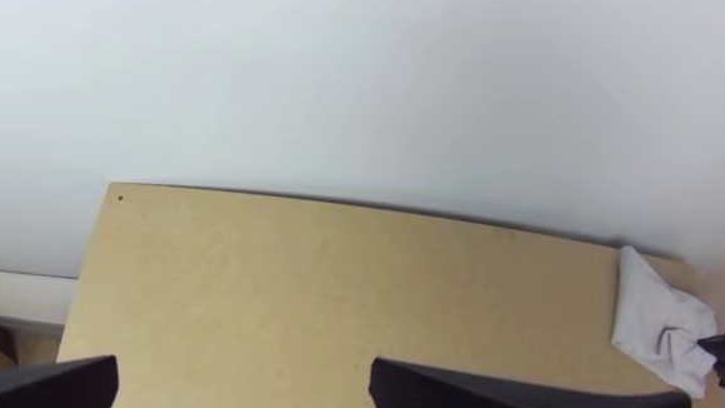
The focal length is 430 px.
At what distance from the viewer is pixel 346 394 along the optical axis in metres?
0.452

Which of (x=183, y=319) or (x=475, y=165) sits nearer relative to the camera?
(x=183, y=319)

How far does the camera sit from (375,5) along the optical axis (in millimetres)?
398

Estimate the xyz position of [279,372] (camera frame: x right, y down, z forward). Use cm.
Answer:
(-8.7, 18.6, 44.6)

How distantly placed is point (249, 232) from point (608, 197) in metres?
0.590

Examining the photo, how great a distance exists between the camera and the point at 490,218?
0.686m

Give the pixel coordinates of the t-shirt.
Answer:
[659,322]

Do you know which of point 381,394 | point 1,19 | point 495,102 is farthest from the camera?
point 495,102

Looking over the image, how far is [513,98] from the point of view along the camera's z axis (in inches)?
19.66

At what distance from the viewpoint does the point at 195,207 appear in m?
0.547

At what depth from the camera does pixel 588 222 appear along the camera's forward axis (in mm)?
712

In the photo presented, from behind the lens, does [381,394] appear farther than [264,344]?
No

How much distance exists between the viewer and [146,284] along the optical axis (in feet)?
1.521

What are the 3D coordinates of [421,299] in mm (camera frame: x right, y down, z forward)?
(80, 121, 552)

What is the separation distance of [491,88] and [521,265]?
11.23 inches

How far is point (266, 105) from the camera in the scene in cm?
48.0

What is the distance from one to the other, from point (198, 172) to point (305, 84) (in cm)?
20.2

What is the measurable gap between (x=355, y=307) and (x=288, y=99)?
0.849 feet
